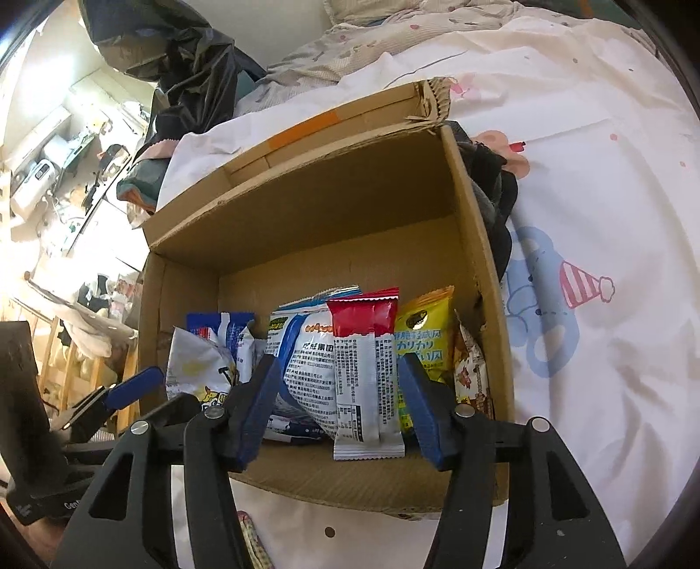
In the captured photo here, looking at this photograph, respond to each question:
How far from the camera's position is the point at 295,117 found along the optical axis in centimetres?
54.0

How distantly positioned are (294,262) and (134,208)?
82.5cm

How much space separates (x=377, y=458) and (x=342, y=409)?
0.138ft

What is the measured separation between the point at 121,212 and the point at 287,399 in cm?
288.2

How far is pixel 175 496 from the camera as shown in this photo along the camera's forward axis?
0.769 ft

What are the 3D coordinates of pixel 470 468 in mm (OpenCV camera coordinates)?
(34, 45, 52)

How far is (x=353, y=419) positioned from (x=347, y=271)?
0.13 meters

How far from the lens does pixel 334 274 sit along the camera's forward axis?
0.776 ft

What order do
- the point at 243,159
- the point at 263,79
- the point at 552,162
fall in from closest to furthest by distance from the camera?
1. the point at 552,162
2. the point at 243,159
3. the point at 263,79

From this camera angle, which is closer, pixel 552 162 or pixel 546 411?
pixel 546 411

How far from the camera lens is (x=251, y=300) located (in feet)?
0.90

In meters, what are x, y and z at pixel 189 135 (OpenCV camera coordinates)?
(-0.340, -0.355, 0.468)

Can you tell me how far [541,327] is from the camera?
0.507 ft

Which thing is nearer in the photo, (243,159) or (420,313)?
(420,313)

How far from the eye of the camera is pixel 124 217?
1975 mm

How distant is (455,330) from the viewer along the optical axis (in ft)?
0.48

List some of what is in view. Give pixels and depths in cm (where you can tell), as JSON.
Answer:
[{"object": "red-topped white pack", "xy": [365, 377], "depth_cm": 14.3}, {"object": "yellow pack", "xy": [425, 342], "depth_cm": 15.0}, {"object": "black bag", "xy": [184, 57]}, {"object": "open cardboard box", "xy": [333, 237], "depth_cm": 23.5}]

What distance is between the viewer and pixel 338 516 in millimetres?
159
